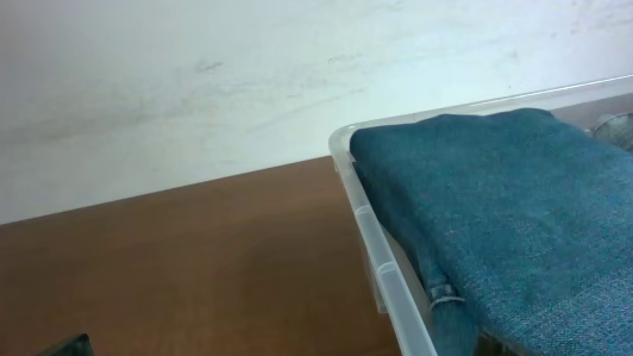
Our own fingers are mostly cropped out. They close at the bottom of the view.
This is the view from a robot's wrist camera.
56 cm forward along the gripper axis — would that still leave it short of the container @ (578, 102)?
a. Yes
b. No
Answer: b
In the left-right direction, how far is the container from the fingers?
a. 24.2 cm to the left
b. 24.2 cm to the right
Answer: b
